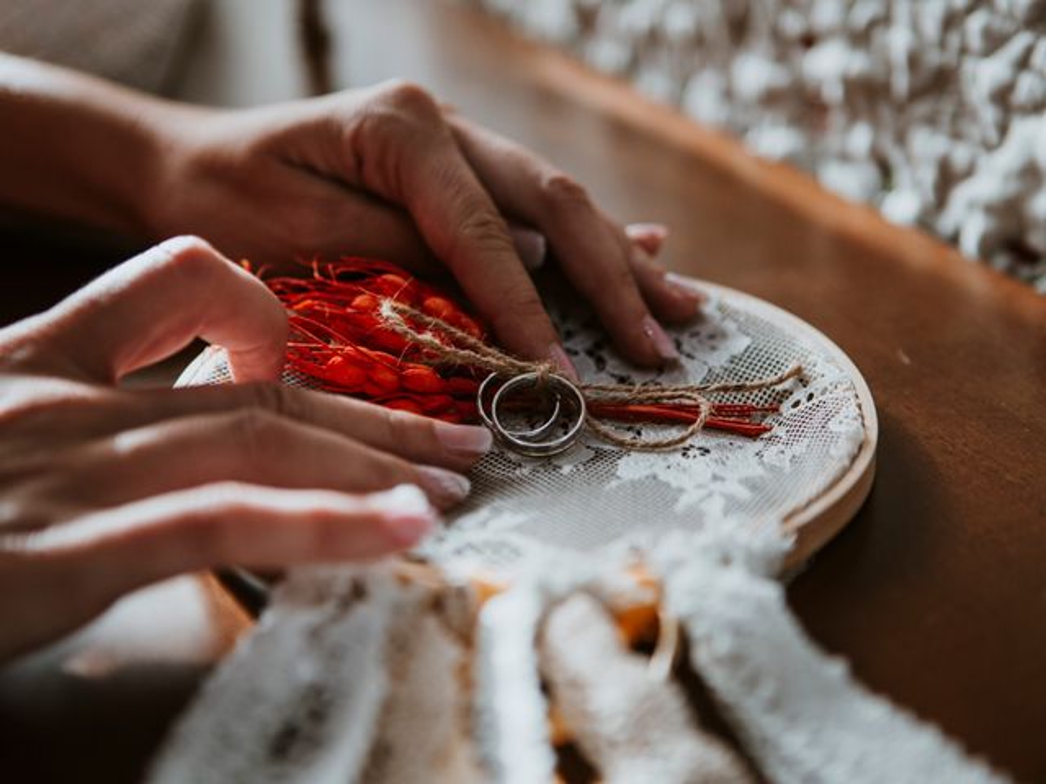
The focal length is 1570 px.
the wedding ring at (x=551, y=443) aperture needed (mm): 21
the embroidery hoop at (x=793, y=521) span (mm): 142
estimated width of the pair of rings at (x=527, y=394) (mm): 25
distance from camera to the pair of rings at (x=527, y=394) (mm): 352
